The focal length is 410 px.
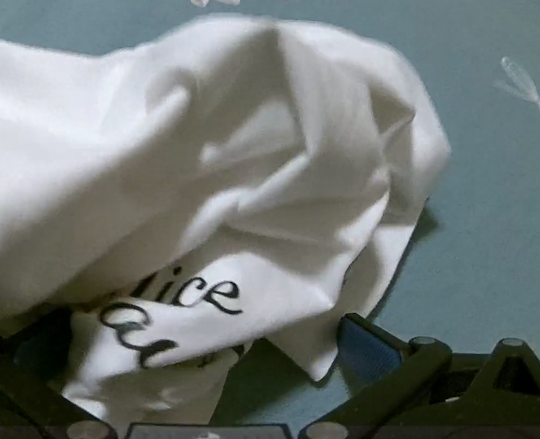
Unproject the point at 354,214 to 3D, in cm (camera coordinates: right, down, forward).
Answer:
(2.9, -0.2, 13.5)

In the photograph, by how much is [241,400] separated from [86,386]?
6.5 cm

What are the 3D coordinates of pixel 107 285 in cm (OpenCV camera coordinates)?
(-4.5, 1.9, 10.6)

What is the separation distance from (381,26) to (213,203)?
0.883ft

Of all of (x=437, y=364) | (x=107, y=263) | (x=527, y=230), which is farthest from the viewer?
(x=527, y=230)

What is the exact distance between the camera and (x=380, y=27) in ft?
0.981

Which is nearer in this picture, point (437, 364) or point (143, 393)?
point (437, 364)

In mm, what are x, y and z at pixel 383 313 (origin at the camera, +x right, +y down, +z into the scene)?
(49, 40, 164)

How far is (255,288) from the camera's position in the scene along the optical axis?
11.6 cm

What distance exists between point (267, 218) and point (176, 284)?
0.105ft

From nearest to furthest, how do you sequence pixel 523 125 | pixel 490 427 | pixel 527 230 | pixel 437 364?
pixel 490 427 → pixel 437 364 → pixel 527 230 → pixel 523 125

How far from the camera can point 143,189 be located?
0.099 meters

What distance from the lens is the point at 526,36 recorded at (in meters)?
0.333

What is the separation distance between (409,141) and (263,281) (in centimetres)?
8.0

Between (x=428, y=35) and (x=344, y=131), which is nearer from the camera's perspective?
(x=344, y=131)

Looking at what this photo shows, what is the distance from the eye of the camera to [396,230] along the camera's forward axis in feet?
0.540

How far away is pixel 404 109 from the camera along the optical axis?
0.466 feet

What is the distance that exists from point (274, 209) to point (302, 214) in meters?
0.011

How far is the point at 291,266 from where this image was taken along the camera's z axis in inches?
4.89

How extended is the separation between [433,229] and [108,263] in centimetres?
15.6

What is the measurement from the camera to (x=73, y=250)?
0.094 meters

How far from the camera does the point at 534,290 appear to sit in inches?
7.02

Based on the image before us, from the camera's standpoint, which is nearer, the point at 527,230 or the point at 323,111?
the point at 323,111
